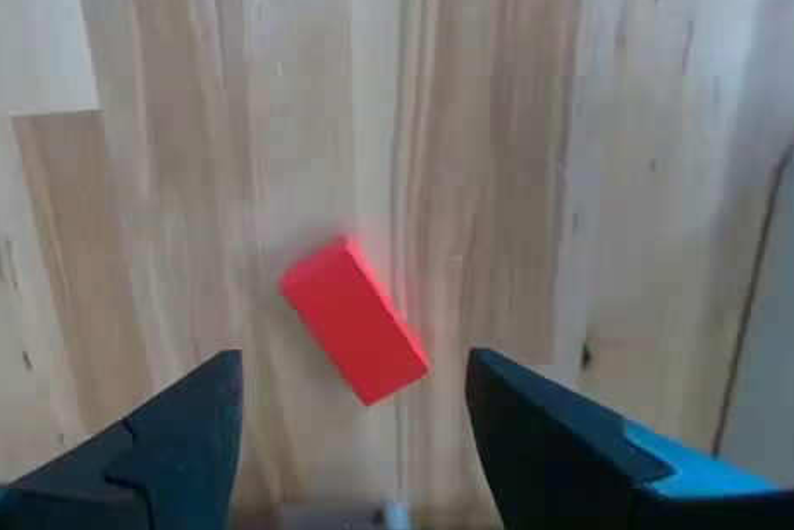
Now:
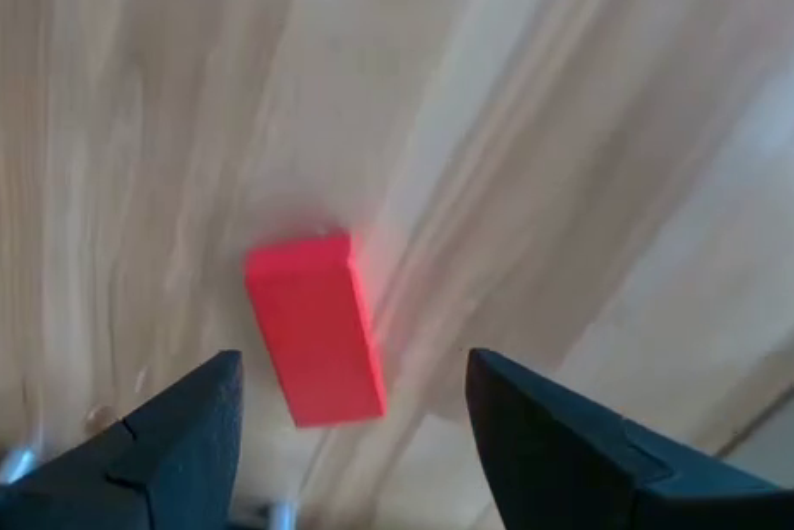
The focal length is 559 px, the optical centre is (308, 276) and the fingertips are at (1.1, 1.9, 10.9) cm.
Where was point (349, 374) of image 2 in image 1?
[393, 352]
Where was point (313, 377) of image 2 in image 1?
[364, 362]
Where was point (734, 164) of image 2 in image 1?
[592, 74]
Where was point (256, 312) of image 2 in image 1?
[302, 320]
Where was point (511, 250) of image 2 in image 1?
[466, 207]
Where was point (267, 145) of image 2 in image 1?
[266, 198]
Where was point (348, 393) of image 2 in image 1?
[397, 368]
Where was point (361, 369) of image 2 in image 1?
[402, 345]
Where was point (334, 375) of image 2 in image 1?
[381, 356]
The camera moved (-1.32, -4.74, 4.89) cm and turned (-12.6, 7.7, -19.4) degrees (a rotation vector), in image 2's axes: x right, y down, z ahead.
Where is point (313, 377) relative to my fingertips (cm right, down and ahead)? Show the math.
Same point in image 1: (364, 362)
Lens distortion: small
Without the rotation = (364, 362) rotated by (12.6, -7.7, 19.4) degrees = (279, 241)
Shift in y = 241 - 377 = -136 px
Pixels from centre = 241 - 276 = -35 px
Depth = (focal length * move down - pixels from centre * move ahead) / shift = (559 * (-4.74) - (-35) * 4.89) / (-136) = (-2649.66 - (-171.15)) / (-136) = -2478.51 / (-136) = 18.2 cm
Right of the camera = (x - centre x) * depth / focal length = (313 - 308) * 18.2 / 559 = 0.2 cm
Down from the camera = (y - centre y) * depth / focal length = (377 - 276) * 18.2 / 559 = 3.3 cm
From the fingertips = (right, down, depth) - fingertips = (0.2, 3.3, 18.2) - (1.1, 1.9, 10.9) = (-0.9, 1.4, 7.3) cm
Between the fingers? no
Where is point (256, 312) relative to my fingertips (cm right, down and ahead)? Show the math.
Same point in image 1: (302, 320)
Lens distortion: small
Without the rotation = (302, 320) rotated by (12.6, -7.7, 19.4) degrees = (233, 181)
Shift in y = 181 - 312 = -131 px
Pixels from centre = 181 - 276 = -95 px
Depth = (focal length * move down - pixels from centre * move ahead) / shift = (559 * (-4.74) - (-95) * 4.89) / (-131) = (-2649.66 - (-464.55)) / (-131) = -2185.11 / (-131) = 16.7 cm
Right of the camera = (x - centre x) * depth / focal length = (256 - 308) * 16.7 / 559 = -1.6 cm
Down from the camera = (y - centre y) * depth / focal length = (312 - 276) * 16.7 / 559 = 1.1 cm
From the fingertips = (right, down, depth) - fingertips = (-1.6, 1.1, 16.7) - (1.1, 1.9, 10.9) = (-2.7, -0.8, 5.8) cm
Between the fingers? no
